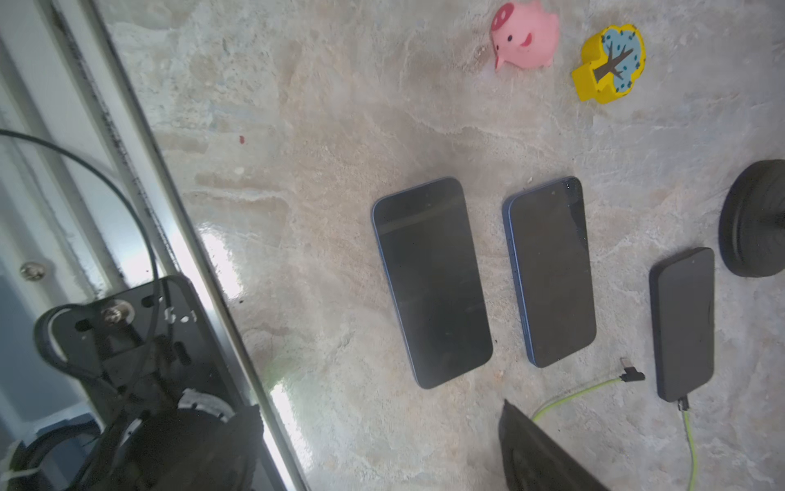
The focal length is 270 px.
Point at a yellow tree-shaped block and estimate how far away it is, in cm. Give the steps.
Position in the image: (609, 72)
Opposite edges: (573, 78), (645, 50)
Size in pixels = sqrt((645 - 573)^2 + (78 - 50)^2) = 77 px
True size: about 5.8 cm
Depth = focal length * true size / size in pixels = 270 * 5.8 / 77 = 20.3 cm
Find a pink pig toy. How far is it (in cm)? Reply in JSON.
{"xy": [524, 29], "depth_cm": 17.7}
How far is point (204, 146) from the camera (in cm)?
16.3
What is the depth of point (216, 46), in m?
0.159
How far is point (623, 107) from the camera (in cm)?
22.9
